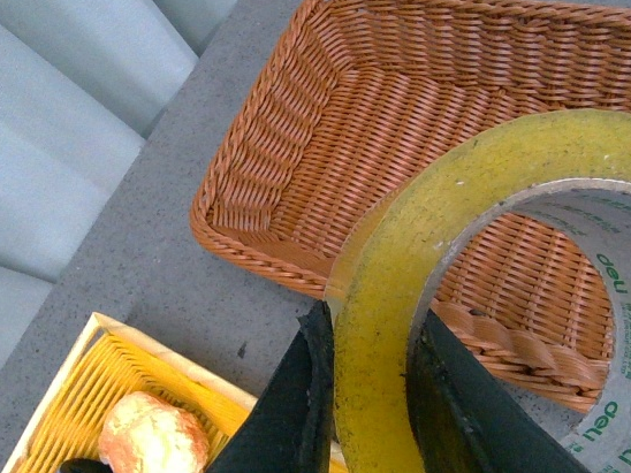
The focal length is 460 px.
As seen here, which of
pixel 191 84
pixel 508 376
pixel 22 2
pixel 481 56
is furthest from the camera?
pixel 191 84

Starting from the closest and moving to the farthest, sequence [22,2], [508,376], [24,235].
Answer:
[508,376]
[22,2]
[24,235]

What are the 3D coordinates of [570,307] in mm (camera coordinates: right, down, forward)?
(155, 43, 274)

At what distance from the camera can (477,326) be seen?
10.64 inches

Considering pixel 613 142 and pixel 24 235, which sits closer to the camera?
pixel 613 142

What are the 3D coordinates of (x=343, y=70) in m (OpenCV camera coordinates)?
(0.025, -0.143, 0.395)

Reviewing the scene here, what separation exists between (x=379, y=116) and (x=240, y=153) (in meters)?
0.117

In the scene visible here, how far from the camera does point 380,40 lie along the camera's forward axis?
14.46 inches

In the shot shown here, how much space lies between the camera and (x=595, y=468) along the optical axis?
0.120 metres

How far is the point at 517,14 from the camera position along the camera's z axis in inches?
11.62

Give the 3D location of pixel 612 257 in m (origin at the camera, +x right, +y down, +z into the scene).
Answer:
(0.083, 0.006, 0.126)

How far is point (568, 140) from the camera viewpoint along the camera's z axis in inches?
3.52

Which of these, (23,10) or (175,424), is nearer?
(175,424)

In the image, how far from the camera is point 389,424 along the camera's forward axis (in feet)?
0.282

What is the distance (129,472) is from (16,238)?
0.236 metres

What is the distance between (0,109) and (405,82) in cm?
31.6

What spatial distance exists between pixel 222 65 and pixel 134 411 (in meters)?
0.347

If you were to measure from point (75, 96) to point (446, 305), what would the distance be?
35.5 cm

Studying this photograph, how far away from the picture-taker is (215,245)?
312 millimetres

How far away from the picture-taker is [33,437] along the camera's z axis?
0.309m

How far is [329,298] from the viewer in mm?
99

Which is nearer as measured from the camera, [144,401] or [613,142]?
[613,142]

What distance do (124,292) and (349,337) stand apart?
36.3 centimetres
